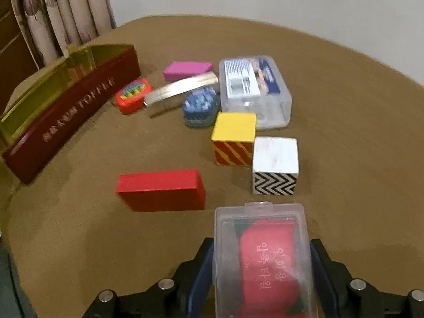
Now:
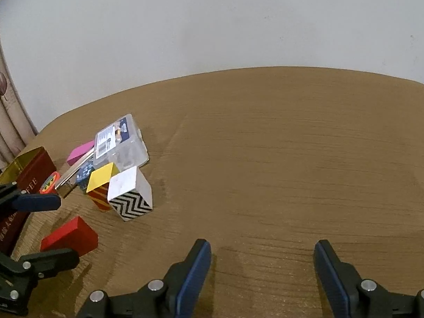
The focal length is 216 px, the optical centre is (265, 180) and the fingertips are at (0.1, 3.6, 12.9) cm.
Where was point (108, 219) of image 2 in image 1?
[223, 178]
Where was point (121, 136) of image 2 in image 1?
[266, 83]
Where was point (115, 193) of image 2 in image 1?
[266, 165]
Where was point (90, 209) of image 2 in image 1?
[197, 153]
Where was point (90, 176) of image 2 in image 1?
[214, 115]
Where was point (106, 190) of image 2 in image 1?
[245, 151]
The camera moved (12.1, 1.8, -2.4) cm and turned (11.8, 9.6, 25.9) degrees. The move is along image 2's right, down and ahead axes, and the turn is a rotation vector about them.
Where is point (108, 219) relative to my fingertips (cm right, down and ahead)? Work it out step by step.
Same point in image 1: (223, 178)
Lens distortion: too large to triangulate
Estimated depth ≈ 18.4 cm
Right of the camera ≈ -16.9 cm
Down from the camera ≈ 4.2 cm
From the fingertips = (right, down, depth) - fingertips = (-16.9, 4.2, 18.4) - (0.1, 3.6, 12.9) = (-17.0, 0.6, 5.5) cm
Between the fingers? no
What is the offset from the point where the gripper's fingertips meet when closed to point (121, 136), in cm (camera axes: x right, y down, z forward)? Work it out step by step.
Same point in image 1: (266, 83)
Lens distortion: too large to triangulate
Estimated depth ≈ 23.6 cm
Right of the camera ≈ -19.1 cm
Down from the camera ≈ -6.0 cm
From the fingertips = (right, down, depth) - fingertips = (-19.1, -6.0, 23.6) - (0.1, 3.6, 12.9) = (-19.2, -9.6, 10.7) cm
Between the fingers? no
